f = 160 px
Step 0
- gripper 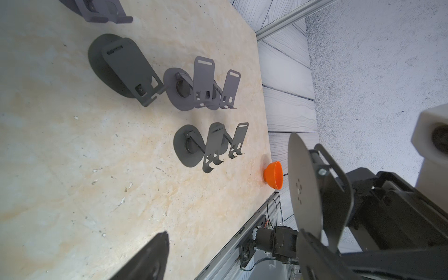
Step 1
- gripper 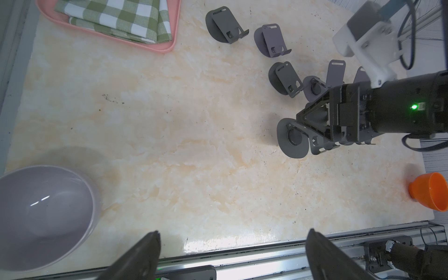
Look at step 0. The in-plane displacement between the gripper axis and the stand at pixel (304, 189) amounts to 53 millimetres right and 15 millimetres up.
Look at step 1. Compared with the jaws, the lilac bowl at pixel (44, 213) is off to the left.
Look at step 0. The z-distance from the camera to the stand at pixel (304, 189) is 110 millimetres.
